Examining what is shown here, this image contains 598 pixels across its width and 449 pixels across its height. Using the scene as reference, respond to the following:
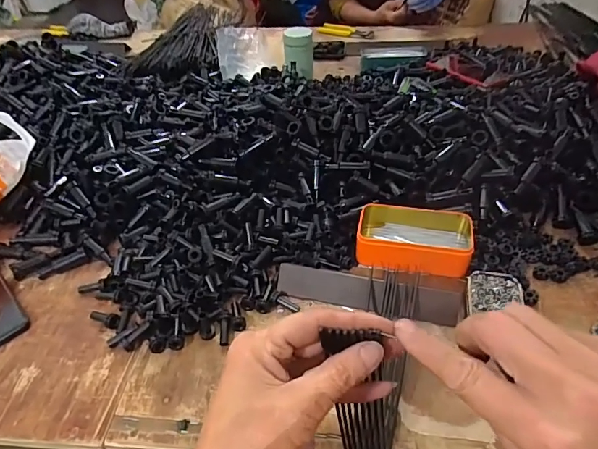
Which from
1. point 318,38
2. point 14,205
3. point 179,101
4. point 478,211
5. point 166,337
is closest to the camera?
point 166,337

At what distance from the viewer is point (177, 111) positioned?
0.754 meters

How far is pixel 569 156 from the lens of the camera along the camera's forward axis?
620 mm

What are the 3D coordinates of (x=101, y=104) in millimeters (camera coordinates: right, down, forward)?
(-369, -224, 793)

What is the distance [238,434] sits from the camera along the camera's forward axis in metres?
0.214

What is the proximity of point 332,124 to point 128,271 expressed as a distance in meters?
0.376

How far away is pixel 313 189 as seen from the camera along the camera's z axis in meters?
0.647

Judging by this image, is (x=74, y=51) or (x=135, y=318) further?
(x=74, y=51)

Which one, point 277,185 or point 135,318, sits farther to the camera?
point 277,185

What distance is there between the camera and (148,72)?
93.0 cm

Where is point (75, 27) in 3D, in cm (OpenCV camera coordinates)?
(-61.4, -54.2, 116.6)

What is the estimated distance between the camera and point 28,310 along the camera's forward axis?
529 mm

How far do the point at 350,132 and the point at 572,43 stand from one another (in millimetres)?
678

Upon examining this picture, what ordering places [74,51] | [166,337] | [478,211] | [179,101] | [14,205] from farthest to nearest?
[74,51] → [179,101] → [14,205] → [478,211] → [166,337]

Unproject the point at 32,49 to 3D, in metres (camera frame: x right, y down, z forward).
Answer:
(-0.571, -0.375, 0.910)

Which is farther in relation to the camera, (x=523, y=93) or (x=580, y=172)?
(x=523, y=93)

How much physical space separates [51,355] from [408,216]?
47.6 centimetres

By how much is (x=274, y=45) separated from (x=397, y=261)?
0.617 metres

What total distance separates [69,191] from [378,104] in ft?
1.692

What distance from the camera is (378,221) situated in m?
0.600

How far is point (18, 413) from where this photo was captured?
43.8 cm

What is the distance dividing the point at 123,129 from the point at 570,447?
725 mm

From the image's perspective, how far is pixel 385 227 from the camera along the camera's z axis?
1.959ft
